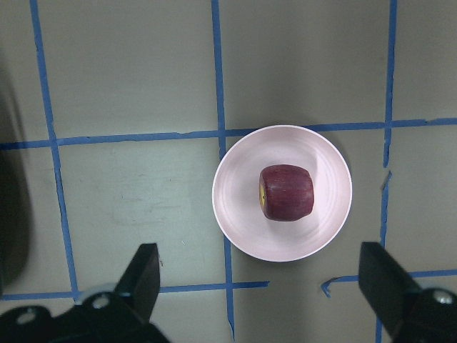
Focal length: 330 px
In the real world, how wide is the plate at [268, 239]? Give it in cm. Round it. Digits only. Answer: 20
Which of the plate at [268, 239] and the apple at [286, 192] is at the front, depth-wise? Answer: apple
Distance, the apple at [286, 192] to the plate at [268, 239]? Give it in cm. Round it. Digits only. Answer: 12
